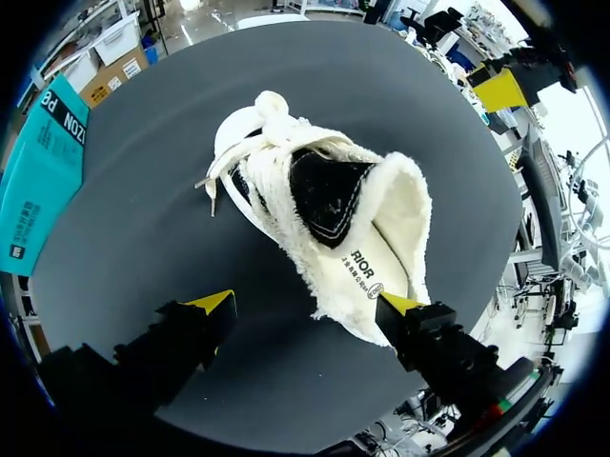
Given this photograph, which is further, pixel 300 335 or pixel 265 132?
pixel 300 335

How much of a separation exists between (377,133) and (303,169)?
182 mm

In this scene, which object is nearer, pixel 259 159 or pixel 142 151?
pixel 259 159

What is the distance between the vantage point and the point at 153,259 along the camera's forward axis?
0.514 ft

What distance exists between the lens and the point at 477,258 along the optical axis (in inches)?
8.64

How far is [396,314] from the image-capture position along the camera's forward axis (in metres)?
0.074

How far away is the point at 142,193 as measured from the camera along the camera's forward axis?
16.7cm

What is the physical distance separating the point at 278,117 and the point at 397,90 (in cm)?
28.2

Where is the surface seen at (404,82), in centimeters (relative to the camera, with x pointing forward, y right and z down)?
(27.9, 18.6, -27.0)

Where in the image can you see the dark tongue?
(324, 186)

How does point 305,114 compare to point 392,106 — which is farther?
point 392,106

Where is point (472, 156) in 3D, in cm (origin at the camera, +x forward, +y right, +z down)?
(26.8, 31.1, -12.7)

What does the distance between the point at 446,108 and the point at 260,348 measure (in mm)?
505

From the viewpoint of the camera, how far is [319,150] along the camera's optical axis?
0.118m

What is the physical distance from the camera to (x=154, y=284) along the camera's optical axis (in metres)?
0.152

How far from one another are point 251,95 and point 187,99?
0.093 meters

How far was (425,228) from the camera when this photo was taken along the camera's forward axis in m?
0.107

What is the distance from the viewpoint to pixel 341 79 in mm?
246
